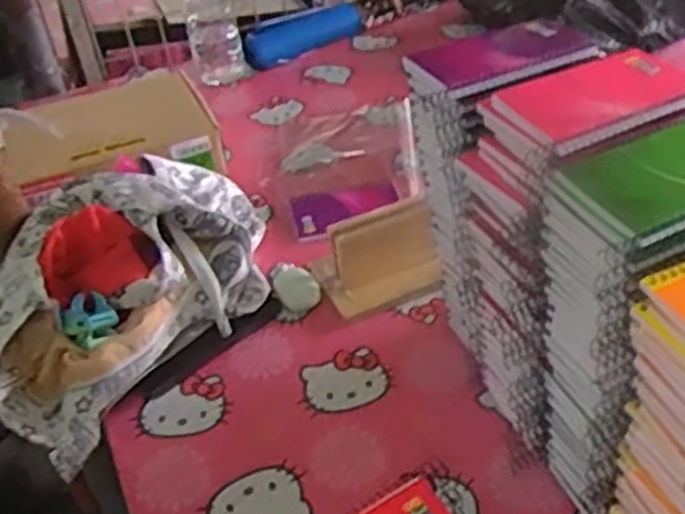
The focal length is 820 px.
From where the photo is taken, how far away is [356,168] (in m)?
1.078

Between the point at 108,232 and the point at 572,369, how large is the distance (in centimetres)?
45.5

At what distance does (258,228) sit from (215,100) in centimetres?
45.7

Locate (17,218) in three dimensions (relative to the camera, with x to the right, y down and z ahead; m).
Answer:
(-0.325, -0.039, 0.833)

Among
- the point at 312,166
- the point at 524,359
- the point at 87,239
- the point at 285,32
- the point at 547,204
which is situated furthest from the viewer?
the point at 285,32

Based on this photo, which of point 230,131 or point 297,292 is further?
point 230,131

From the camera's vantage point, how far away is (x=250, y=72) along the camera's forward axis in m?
1.336

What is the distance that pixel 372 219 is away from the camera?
84.9 cm

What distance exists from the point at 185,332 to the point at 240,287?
0.074 m

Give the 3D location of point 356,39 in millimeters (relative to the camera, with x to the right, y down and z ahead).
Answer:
(25, -368, 1383)

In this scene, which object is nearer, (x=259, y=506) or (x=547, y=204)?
(x=547, y=204)

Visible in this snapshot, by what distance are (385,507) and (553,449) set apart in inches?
7.60

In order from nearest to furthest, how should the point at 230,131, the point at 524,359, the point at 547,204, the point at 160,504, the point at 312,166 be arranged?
the point at 547,204, the point at 524,359, the point at 160,504, the point at 312,166, the point at 230,131

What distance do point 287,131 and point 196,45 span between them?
0.840 feet

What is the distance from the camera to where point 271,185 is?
41.92 inches

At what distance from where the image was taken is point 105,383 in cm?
74.8

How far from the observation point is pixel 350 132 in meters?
1.140

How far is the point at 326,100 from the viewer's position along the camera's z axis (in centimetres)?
123.7

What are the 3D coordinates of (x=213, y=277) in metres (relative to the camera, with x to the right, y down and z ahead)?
(-0.132, 0.021, 0.843)

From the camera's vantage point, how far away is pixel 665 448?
0.468 metres

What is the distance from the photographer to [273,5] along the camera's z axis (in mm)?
1537

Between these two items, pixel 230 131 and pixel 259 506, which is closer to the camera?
pixel 259 506

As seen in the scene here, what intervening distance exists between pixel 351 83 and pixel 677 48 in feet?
1.637
